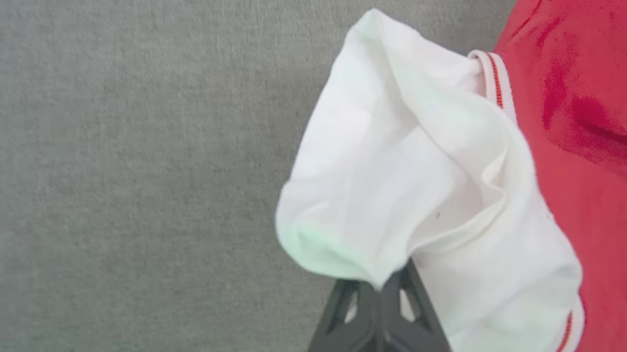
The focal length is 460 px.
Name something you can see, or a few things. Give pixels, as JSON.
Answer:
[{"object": "sleeve", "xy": [407, 179]}]

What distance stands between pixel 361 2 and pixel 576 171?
0.15 m

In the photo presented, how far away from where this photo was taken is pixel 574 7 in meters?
0.20

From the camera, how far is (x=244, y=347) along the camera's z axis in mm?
207

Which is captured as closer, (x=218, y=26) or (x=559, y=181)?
(x=559, y=181)

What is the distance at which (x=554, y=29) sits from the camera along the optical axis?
0.20 meters

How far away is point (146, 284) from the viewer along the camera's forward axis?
0.21 meters

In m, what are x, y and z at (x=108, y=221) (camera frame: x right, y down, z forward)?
(-0.090, 0.020, 0.220)

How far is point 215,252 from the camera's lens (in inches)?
8.56

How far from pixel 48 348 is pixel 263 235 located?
9.8 cm

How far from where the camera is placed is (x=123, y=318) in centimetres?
20.8

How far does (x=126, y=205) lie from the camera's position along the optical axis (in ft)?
0.73

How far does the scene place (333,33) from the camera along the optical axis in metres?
0.26

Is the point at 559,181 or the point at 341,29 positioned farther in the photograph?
the point at 341,29

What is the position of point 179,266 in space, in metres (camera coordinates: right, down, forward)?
(-0.058, 0.041, 0.215)

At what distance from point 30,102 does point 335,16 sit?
0.517ft

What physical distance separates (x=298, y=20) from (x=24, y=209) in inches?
6.30
